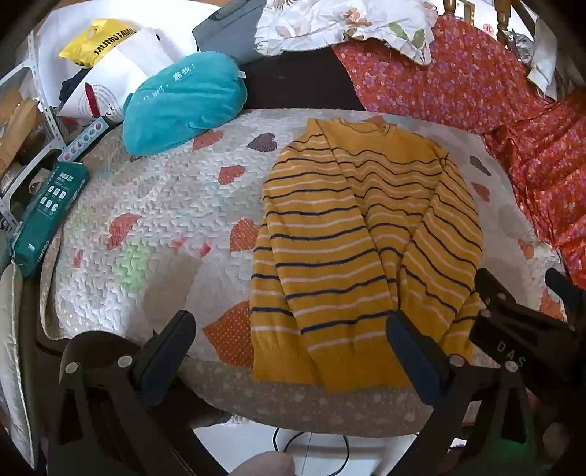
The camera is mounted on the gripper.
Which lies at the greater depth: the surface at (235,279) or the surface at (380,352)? The surface at (235,279).
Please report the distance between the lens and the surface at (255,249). About 12 inches.
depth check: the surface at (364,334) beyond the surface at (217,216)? No.
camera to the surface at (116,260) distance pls About 12 inches.
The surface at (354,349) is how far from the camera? About 8 inches.
